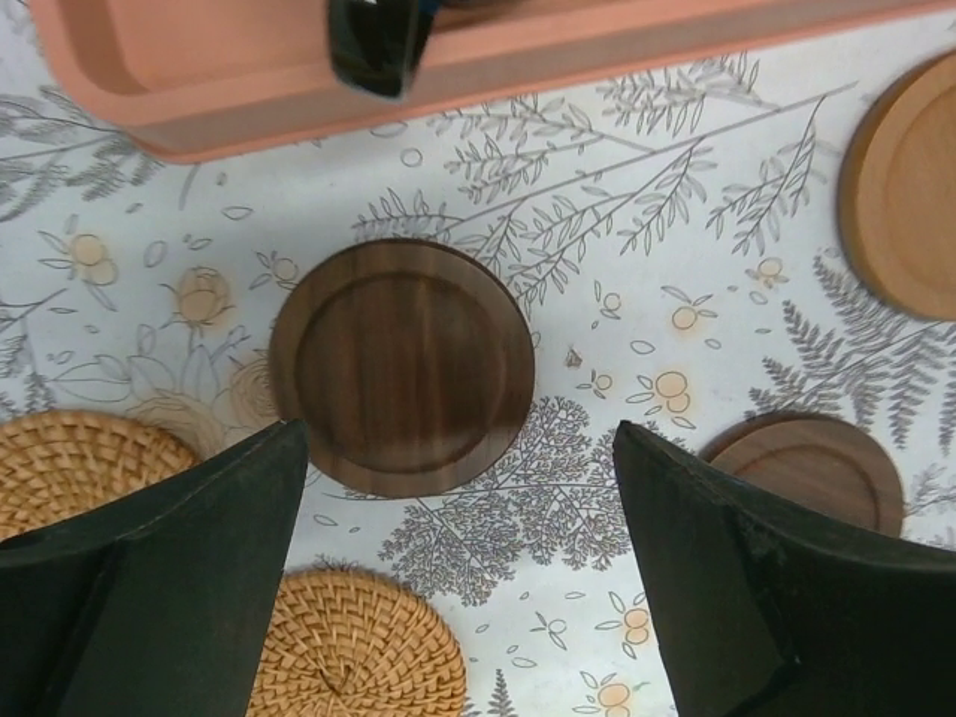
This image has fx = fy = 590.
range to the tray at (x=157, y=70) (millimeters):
164
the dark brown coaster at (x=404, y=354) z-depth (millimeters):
197
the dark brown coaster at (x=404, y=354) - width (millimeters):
88
